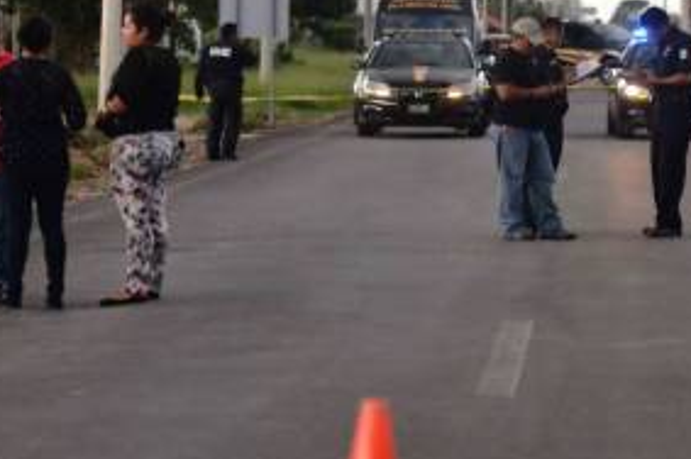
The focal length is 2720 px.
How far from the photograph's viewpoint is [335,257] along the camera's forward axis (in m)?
20.0

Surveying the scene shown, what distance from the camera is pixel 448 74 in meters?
43.0

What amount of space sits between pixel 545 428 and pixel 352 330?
3913 mm

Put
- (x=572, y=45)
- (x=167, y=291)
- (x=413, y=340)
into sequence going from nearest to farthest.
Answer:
(x=413, y=340) → (x=167, y=291) → (x=572, y=45)

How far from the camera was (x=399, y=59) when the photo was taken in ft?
143

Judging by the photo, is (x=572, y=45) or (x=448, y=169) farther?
(x=572, y=45)

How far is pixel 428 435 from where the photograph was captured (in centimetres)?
1087

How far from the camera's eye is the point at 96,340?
14.5 m

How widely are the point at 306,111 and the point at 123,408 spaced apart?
45.4 meters

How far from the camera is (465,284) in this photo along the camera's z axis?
58.6 ft

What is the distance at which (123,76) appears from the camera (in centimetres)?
1643

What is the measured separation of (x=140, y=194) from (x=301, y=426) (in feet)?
18.4

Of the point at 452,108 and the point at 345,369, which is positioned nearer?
the point at 345,369

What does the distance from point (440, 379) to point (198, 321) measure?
307cm

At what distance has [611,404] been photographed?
1187cm

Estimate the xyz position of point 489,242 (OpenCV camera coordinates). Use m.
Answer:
(1.14, 0.11, 21.59)

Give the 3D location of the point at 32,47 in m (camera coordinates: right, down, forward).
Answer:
(-1.88, -1.10, 16.56)

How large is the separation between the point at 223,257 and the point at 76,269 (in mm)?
1305

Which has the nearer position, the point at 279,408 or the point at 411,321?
the point at 279,408

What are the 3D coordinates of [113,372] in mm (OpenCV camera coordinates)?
(-1101, 679, 13096)

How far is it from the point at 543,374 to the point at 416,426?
1.92 metres

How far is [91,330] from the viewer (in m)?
15.1

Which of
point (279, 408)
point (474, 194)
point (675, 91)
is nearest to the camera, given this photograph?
point (279, 408)
